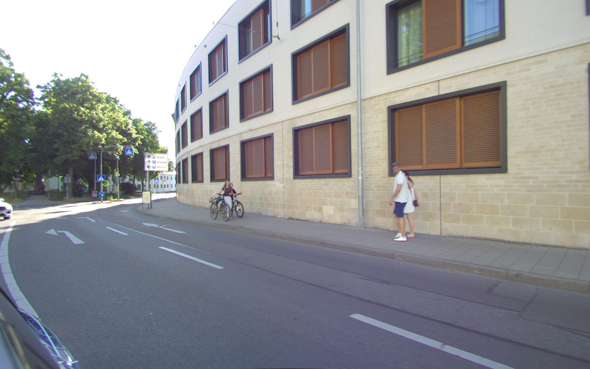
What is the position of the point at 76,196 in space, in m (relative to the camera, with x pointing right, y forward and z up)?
(-31.66, 45.25, -1.92)

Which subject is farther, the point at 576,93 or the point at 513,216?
the point at 513,216

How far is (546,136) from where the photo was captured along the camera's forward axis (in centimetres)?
651

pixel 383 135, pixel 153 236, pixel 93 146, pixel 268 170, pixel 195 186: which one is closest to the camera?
pixel 383 135

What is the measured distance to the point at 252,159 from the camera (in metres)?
15.6

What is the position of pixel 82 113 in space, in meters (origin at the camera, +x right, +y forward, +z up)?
(-26.09, 38.47, 8.57)

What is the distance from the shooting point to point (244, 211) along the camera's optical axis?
15.8m

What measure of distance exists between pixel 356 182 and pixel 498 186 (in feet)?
13.1

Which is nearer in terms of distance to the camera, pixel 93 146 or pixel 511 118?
pixel 511 118

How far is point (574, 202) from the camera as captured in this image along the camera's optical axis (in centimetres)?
618

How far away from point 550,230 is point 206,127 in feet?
60.2

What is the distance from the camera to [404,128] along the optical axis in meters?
9.12

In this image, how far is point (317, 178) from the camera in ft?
37.6

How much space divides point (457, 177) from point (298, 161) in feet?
20.5

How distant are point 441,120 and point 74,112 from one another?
43.5 metres

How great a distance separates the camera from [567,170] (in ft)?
20.6

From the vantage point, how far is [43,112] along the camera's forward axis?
38593 millimetres

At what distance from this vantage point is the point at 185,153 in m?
25.6

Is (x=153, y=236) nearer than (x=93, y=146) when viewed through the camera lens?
Yes

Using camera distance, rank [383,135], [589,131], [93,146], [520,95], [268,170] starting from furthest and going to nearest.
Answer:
[93,146] > [268,170] > [383,135] > [520,95] > [589,131]

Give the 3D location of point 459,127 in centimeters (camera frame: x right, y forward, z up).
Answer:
(437, 790, 140)

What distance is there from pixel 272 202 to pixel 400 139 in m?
6.48

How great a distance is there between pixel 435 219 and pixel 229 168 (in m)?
11.6
